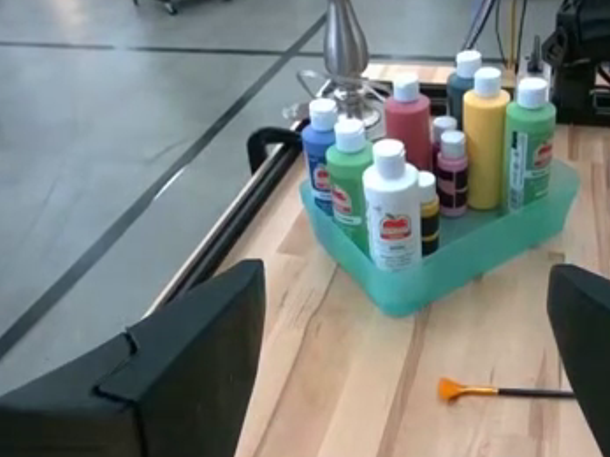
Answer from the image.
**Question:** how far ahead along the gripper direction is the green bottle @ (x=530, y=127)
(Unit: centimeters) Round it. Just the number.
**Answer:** 41

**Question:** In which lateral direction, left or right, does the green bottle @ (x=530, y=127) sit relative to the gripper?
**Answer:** right

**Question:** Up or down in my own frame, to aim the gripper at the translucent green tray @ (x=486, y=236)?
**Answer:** down

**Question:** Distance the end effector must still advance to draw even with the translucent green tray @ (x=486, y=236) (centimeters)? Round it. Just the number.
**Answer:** 35

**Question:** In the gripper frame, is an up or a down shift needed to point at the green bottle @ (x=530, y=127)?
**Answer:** down

